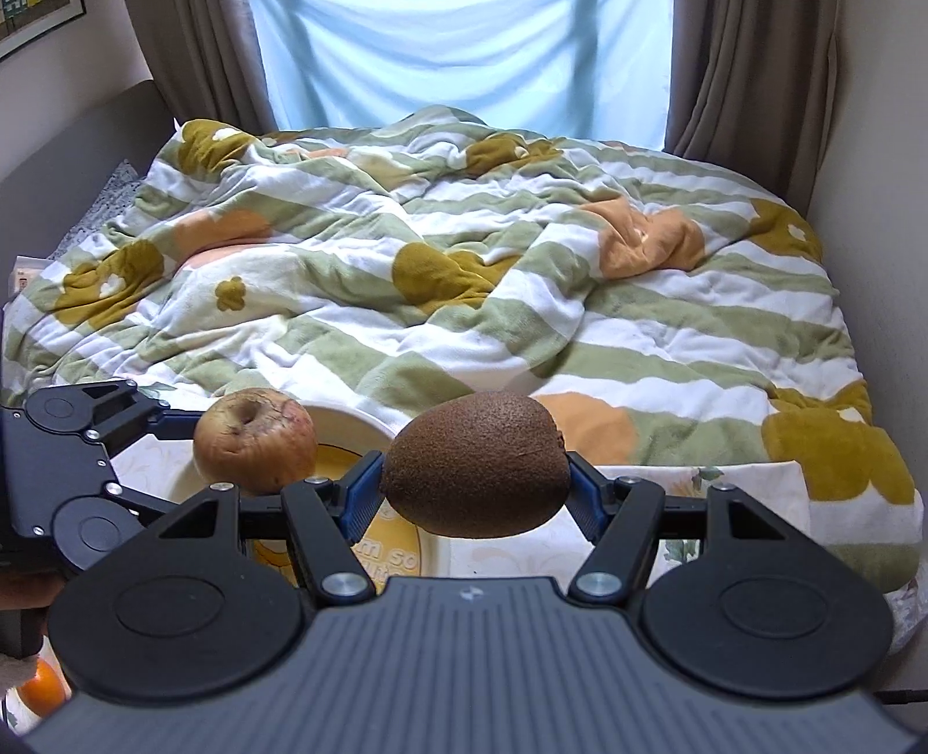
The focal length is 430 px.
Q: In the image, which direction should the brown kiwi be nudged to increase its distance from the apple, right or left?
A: right
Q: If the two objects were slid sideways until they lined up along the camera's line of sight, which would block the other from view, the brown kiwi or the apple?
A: the brown kiwi
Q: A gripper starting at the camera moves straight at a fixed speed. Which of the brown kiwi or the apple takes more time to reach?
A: the apple
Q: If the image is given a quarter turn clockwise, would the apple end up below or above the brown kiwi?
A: above
